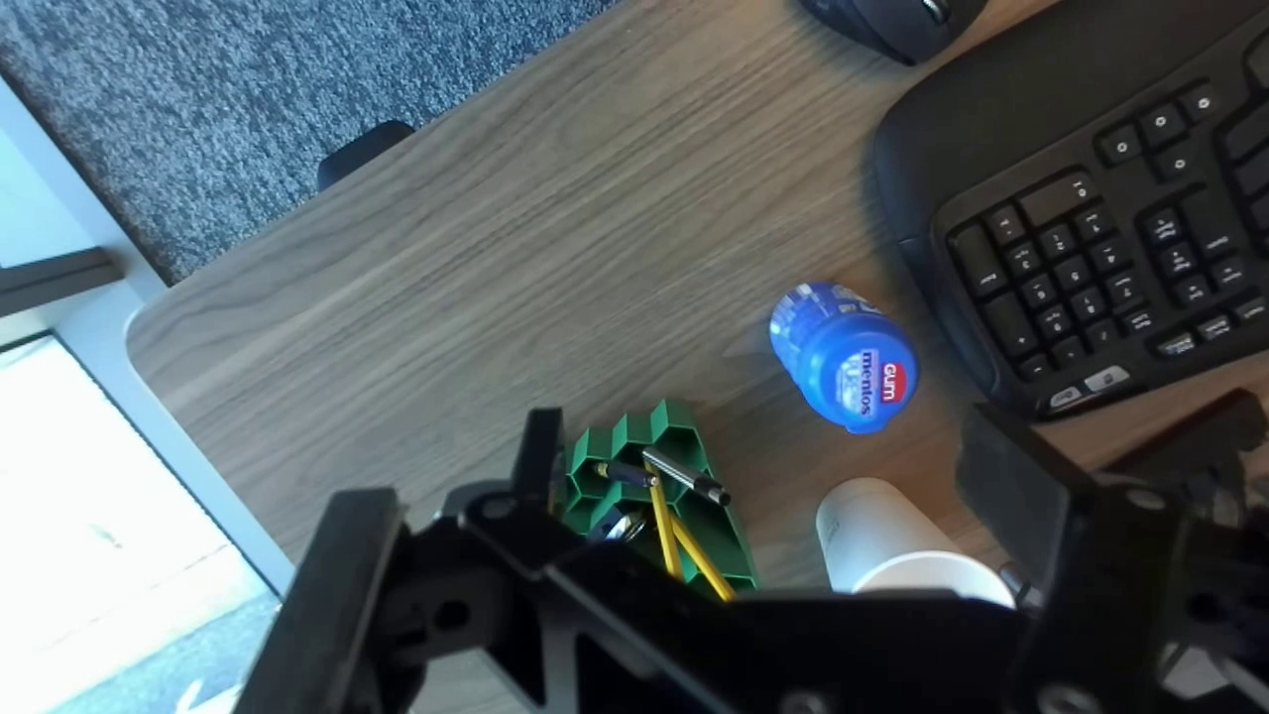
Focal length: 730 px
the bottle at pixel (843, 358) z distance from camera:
337 mm.
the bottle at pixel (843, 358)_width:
54 mm.
